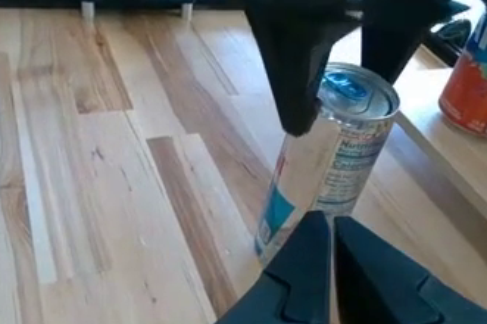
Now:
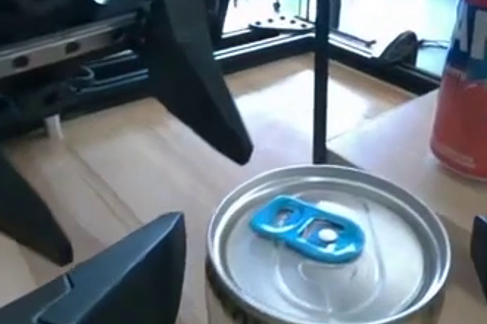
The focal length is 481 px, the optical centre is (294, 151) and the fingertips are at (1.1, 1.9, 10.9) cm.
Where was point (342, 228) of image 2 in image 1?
[359, 90]
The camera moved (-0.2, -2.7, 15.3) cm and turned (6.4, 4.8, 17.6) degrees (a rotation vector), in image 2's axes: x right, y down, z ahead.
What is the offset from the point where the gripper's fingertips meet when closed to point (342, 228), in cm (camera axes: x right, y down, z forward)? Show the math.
Match in image 1: (359, 90)
Lens distortion: small
Without the rotation = (359, 90) rotated by (-6.4, -4.8, -17.6) degrees = (306, 133)
Shift in y = 133 - 228 = -95 px
Pixels from centre = 133 - 151 = -18 px
Depth = (focal length * move down - pixels from centre * move ahead) / shift = (481 * (-2.7) - (-18) * 15.3) / (-95) = (-1298.7 - (-275.4)) / (-95) = -1023.3 / (-95) = 10.8 cm
Right of the camera = (x - centre x) * depth / focal length = (342 - 294) * 10.8 / 481 = 1.1 cm
Down from the camera = (y - centre y) * depth / focal length = (228 - 151) * 10.8 / 481 = 1.7 cm
From the fingertips = (right, down, depth) - fingertips = (1.1, 1.7, 10.8) - (1.1, 1.9, 10.9) = (0.0, -0.2, -0.1) cm
Is that point where the fingertips would close? yes
